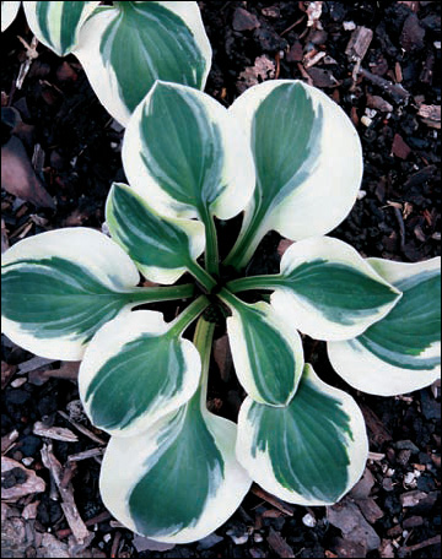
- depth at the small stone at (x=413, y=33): 50.8 cm.
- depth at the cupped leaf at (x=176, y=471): 44.1 cm.
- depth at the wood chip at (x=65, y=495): 48.8 cm.
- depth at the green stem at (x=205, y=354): 46.7 cm.
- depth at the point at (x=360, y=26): 50.9 cm.
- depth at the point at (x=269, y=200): 45.2 cm.
